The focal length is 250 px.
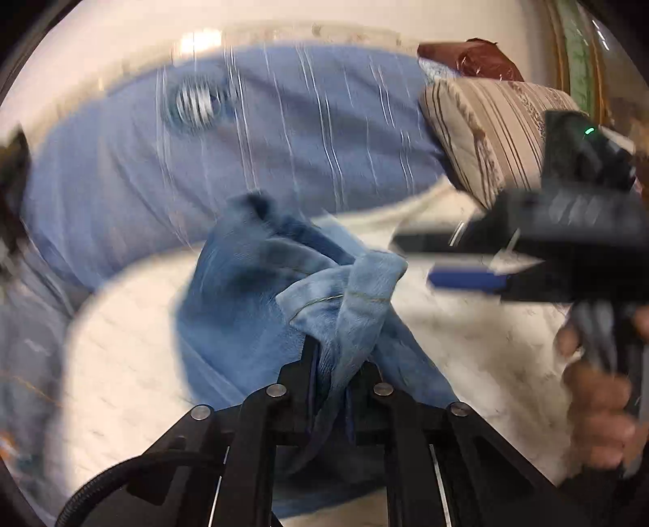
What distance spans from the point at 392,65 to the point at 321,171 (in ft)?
0.953

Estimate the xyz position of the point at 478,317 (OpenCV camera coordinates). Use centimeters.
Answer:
(17.4, 4.8, 24.6)

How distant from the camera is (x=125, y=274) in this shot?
341 mm

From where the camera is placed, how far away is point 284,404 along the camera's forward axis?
7.2 centimetres

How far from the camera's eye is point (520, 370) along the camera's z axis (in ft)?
0.597

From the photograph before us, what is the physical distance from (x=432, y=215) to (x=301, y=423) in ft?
1.401

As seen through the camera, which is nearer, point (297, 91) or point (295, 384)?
point (295, 384)

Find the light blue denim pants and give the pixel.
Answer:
(259, 292)

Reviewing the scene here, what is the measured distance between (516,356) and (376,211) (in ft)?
1.061

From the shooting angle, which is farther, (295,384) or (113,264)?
(113,264)

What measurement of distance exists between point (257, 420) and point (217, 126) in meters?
0.425

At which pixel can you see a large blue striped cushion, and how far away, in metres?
(264, 134), 0.353 metres

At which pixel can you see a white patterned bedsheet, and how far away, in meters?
(121, 365), 0.217 meters

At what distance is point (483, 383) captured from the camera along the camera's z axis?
18.2 centimetres

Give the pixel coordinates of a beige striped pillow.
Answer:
(486, 134)

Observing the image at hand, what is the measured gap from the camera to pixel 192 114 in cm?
31.1

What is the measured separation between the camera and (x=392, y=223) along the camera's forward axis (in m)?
0.407

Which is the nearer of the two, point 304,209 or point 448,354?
point 448,354

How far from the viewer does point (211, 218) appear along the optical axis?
0.365 m

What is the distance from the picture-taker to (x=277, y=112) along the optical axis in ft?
1.139

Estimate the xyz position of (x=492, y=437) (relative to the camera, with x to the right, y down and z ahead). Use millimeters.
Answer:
(49, 48, 50)
